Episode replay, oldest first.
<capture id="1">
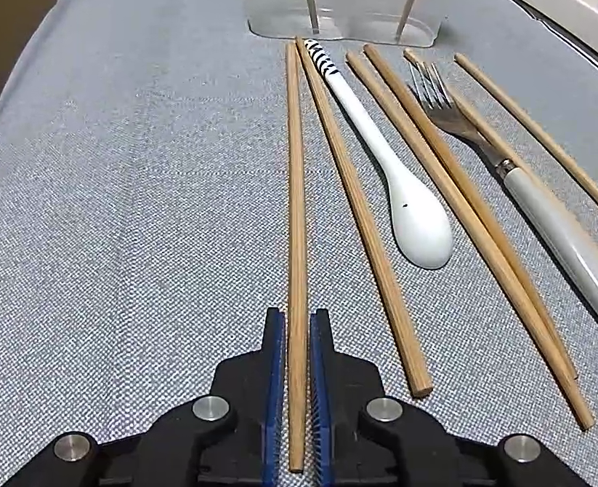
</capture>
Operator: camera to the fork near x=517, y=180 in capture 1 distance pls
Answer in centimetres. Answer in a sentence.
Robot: The fork near x=517, y=180 in capture 1 sits 18.5 centimetres from the camera.
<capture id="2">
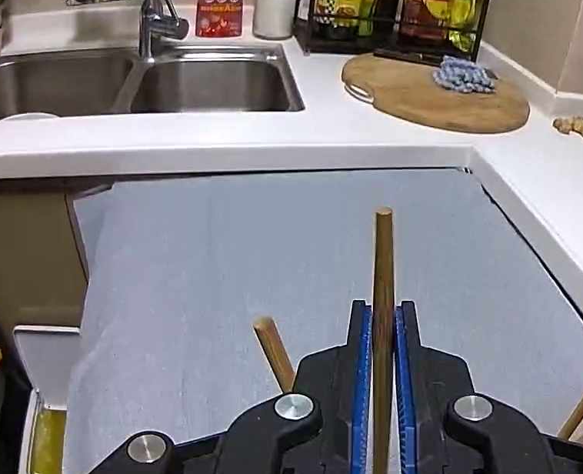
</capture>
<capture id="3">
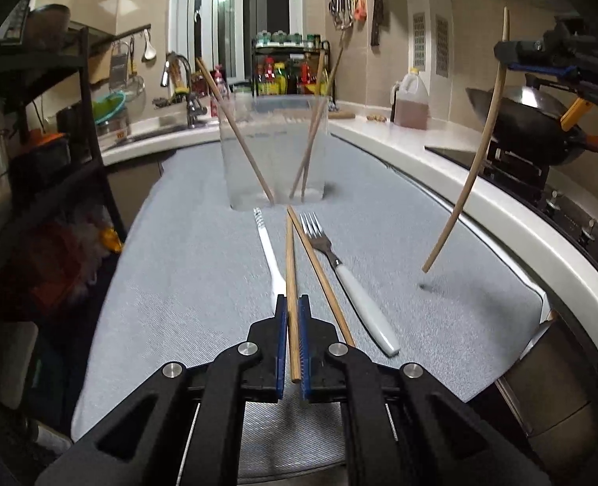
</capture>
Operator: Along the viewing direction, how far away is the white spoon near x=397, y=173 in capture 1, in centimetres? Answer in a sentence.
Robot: The z-distance from the camera to the white spoon near x=397, y=173 in capture 1 is 17.5 centimetres.
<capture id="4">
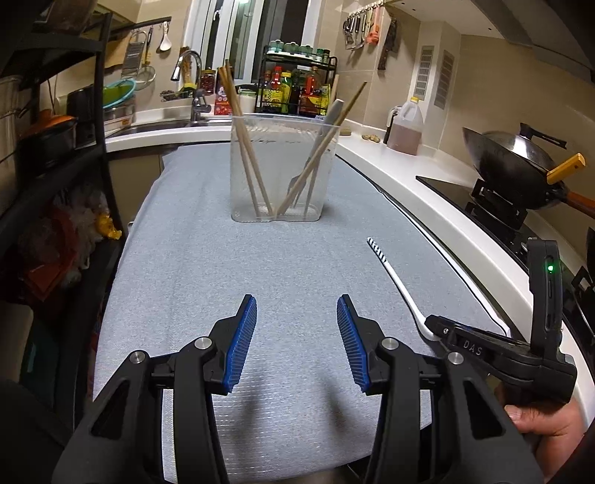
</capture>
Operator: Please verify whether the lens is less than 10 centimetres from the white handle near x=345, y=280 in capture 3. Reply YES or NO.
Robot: NO.
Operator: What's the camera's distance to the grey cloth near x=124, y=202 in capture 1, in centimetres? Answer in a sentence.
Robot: Along the camera's viewing axis, the grey cloth near x=124, y=202 in capture 1 is 16.1 centimetres out.
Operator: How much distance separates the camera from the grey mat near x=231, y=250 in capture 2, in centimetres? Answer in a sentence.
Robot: Measured from the camera, the grey mat near x=231, y=250 in capture 2 is 51.2 centimetres away.
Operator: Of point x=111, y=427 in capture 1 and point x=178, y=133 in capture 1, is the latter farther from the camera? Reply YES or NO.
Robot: YES.
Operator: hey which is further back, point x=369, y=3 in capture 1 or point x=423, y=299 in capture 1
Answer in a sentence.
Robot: Seen from the camera, of point x=369, y=3 in capture 1 and point x=423, y=299 in capture 1 the further one is point x=369, y=3 in capture 1.
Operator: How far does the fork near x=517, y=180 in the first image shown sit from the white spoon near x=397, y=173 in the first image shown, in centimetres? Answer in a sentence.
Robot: The fork near x=517, y=180 in the first image shown lies at a distance from the white spoon near x=397, y=173 in the first image shown of about 6.1 centimetres.
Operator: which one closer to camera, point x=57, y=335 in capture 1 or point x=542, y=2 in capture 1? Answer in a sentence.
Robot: In the depth comparison of point x=57, y=335 in capture 1 and point x=542, y=2 in capture 1, the closer one is point x=57, y=335 in capture 1.
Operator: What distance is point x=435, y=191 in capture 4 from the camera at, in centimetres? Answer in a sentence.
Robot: The distance between the lens and point x=435, y=191 in capture 4 is 45.1 centimetres.
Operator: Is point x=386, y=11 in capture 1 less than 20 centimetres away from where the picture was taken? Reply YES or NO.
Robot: NO.
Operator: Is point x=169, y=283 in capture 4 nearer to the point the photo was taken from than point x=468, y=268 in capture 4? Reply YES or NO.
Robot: YES.
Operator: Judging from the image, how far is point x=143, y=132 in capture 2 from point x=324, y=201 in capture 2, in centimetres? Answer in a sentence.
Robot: Going straight from point x=143, y=132 in capture 2 to point x=324, y=201 in capture 2 covers 26.5 centimetres.
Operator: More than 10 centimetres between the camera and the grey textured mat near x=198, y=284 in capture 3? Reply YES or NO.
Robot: YES.
